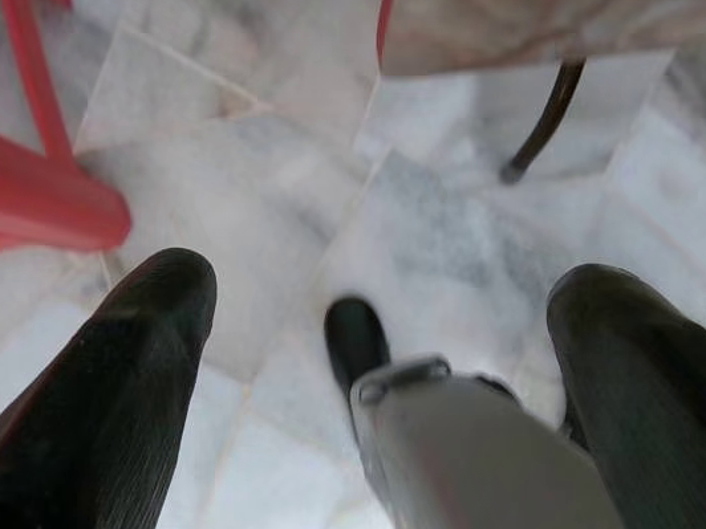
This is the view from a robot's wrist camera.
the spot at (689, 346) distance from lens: 0.07m
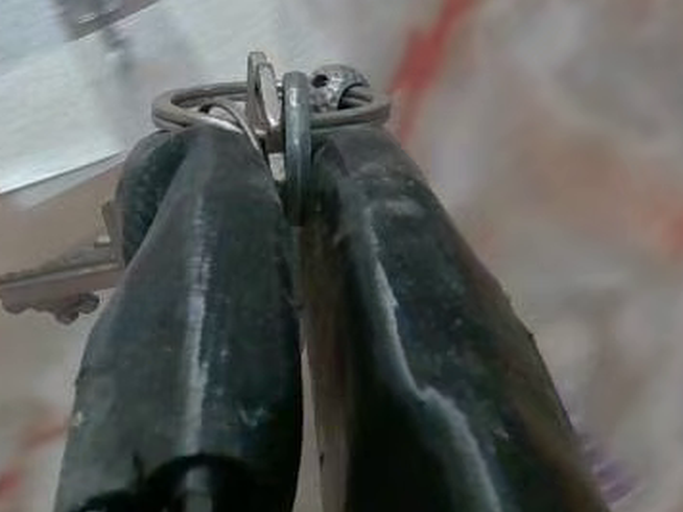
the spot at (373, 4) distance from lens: 0.20m
